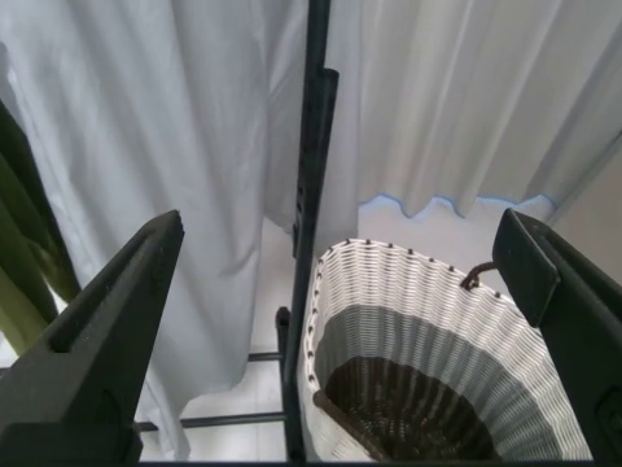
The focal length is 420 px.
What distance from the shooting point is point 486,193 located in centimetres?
141.6

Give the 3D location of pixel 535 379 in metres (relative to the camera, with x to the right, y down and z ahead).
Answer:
(0.350, 0.227, 0.647)

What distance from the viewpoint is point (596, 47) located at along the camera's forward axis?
3.288 feet

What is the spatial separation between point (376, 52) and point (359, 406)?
0.804 meters

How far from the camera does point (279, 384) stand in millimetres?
926

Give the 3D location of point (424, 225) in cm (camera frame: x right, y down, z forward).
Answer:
(36.2, -2.8, 134.4)

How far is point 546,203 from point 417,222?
0.497 metres

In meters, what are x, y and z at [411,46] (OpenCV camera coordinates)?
(0.245, -0.459, 1.017)

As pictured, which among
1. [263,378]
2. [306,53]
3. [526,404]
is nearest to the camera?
[306,53]

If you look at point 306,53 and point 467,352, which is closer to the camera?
point 306,53

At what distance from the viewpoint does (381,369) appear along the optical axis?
0.858 m

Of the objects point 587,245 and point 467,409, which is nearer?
point 467,409

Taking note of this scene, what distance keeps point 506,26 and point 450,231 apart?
60.3 cm

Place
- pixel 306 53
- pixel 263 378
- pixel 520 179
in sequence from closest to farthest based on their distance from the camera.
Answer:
pixel 306 53 < pixel 263 378 < pixel 520 179

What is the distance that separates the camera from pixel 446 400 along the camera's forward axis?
0.820 m

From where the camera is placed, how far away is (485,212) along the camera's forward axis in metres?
1.419

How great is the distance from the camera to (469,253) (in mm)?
1278

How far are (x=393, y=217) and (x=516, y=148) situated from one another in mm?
424

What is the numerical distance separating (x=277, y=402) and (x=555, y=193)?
3.833 ft

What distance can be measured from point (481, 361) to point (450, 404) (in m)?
0.148

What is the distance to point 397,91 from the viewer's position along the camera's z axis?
111.1 cm

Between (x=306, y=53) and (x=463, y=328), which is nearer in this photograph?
(x=306, y=53)

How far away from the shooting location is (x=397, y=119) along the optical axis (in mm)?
1190
